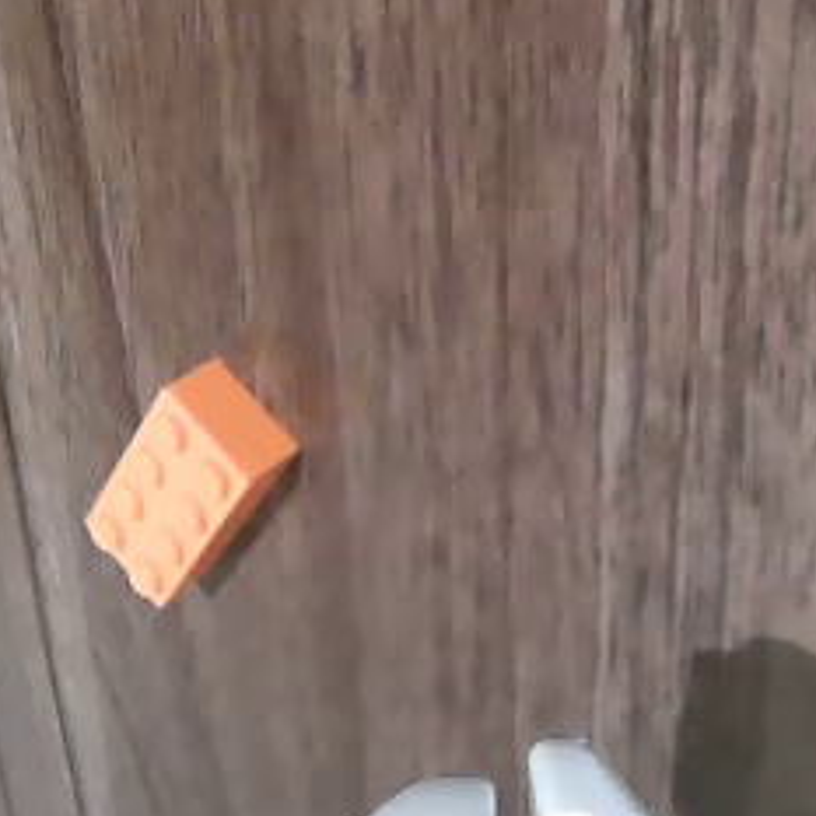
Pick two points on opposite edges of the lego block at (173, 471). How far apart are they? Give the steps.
Real size ≈ 2.0 cm
Edges: (133, 440), (241, 524)
Apparent size = √((241 - 133)² + (524 - 440)²) = 137 px
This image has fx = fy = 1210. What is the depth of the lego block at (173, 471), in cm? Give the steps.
Depth = focal length × real size / apparent size = 1210 × 2.0 / 137 = 17.7 cm
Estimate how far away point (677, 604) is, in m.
0.137
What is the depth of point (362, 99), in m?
0.137
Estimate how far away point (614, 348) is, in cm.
12.9
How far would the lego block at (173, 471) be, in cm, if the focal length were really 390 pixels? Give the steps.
Depth = focal length × real size / apparent size = 390 × 2.0 / 137 = 5.7 cm
